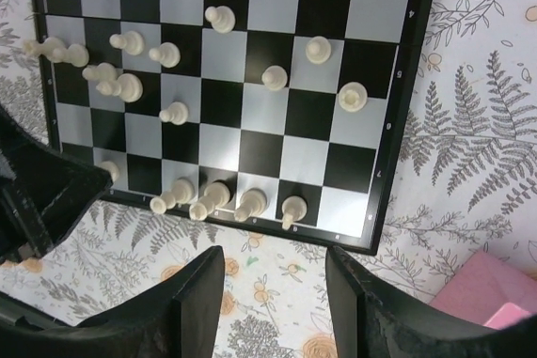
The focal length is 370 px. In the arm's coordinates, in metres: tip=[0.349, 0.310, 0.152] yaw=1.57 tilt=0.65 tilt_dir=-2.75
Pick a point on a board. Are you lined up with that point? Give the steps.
Board: at (288, 142)
Going straight down, the gripper lands at: (322, 190)
Error right in the picture ≈ -0.024 m
Error up in the picture ≈ 0.034 m
Picture right, in the arm's axes = (cos(yaw), sin(yaw)) = (cos(1.57), sin(1.57)) = (0.001, 1.000)
Picture up, in the arm's axes = (-sin(yaw), cos(yaw)) = (-1.000, 0.001)
Move = error right × picture right + error up × picture up = -0.024 × (0.001, 1.000) + 0.034 × (-1.000, 0.001) = (-0.034, -0.024) m
New position = tip + move = (0.349, 0.310) + (-0.034, -0.024) = (0.315, 0.286) m
Distance to move = √((-0.034)² + (-0.024)²) = 0.042 m
Lined up (within 0.02 m)? 0.042 ≥ 0.02, so no
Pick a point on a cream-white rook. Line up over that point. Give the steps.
Cream-white rook: at (132, 41)
Going straight down, the gripper lands at: (322, 190)
Error right in the picture ≈ -0.131 m
Error up in the picture ≈ 0.102 m
Picture right, in the arm's axes = (cos(yaw), sin(yaw)) = (cos(1.57), sin(1.57)) = (0.001, 1.000)
Picture up, in the arm's axes = (-sin(yaw), cos(yaw)) = (-1.000, 0.001)
Move = error right × picture right + error up × picture up = -0.131 × (0.001, 1.000) + 0.102 × (-1.000, 0.001) = (-0.102, -0.131) m
New position = tip + move = (0.349, 0.310) + (-0.102, -0.131) = (0.247, 0.179) m
Distance to move = √((-0.102)² + (-0.131)²) = 0.166 m
Lined up before the move (within 0.02 m)? 0.166 ≥ 0.02, so no
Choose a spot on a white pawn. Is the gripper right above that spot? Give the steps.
White pawn: at (221, 17)
Going straight down, the gripper lands at: (322, 190)
Error right in the picture ≈ -0.062 m
Error up in the picture ≈ 0.112 m
Picture right, in the arm's axes = (cos(yaw), sin(yaw)) = (cos(1.57), sin(1.57)) = (0.001, 1.000)
Picture up, in the arm's axes = (-sin(yaw), cos(yaw)) = (-1.000, 0.001)
Move = error right × picture right + error up × picture up = -0.062 × (0.001, 1.000) + 0.112 × (-1.000, 0.001) = (-0.112, -0.062) m
New position = tip + move = (0.349, 0.310) + (-0.112, -0.062) = (0.237, 0.248) m
Distance to move = √((-0.112)² + (-0.062)²) = 0.128 m
Lined up (within 0.02 m)? 0.128 ≥ 0.02, so no
